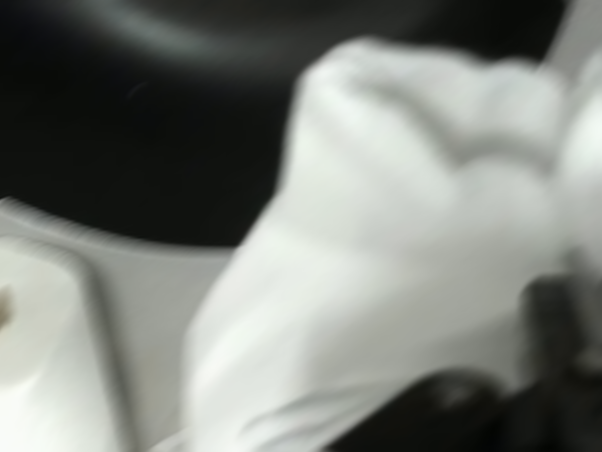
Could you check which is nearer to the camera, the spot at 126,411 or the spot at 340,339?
That's the spot at 340,339.
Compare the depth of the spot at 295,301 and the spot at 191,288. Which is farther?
My answer is the spot at 191,288.
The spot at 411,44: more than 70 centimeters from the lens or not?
no
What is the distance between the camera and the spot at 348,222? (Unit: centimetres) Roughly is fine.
The depth is 17 centimeters.
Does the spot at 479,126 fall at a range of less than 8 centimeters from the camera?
no
